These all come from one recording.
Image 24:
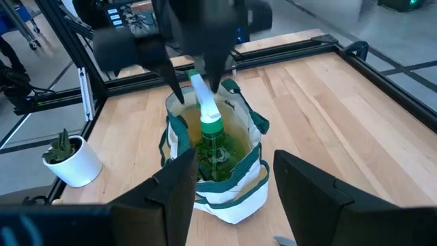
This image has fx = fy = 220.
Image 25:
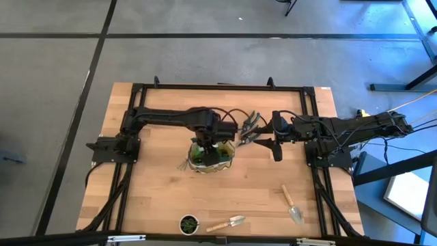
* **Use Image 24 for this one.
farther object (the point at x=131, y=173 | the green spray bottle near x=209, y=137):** The point at x=131, y=173.
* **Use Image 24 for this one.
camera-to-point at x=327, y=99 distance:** 50.6cm.
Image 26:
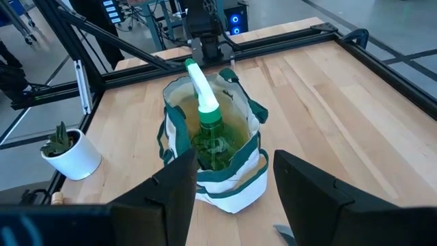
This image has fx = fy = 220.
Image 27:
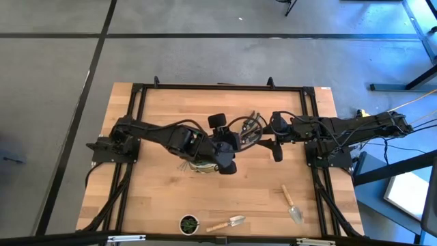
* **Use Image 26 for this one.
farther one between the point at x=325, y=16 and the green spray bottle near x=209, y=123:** The point at x=325, y=16.
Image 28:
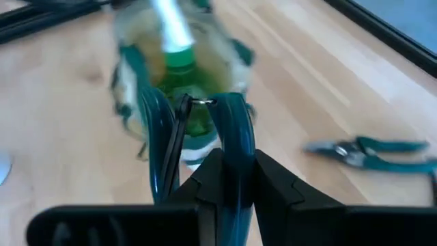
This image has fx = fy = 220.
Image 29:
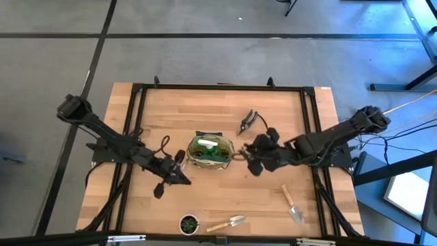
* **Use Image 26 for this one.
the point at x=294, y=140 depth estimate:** 41.2cm.
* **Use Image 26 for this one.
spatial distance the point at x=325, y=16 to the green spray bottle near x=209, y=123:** 305.5cm.
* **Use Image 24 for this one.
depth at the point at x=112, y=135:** 53.9cm.
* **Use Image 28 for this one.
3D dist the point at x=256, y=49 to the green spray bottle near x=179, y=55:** 22.6cm.
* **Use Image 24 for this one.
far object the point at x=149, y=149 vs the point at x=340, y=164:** The point at x=149, y=149.
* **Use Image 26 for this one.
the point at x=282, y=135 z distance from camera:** 42.7cm.
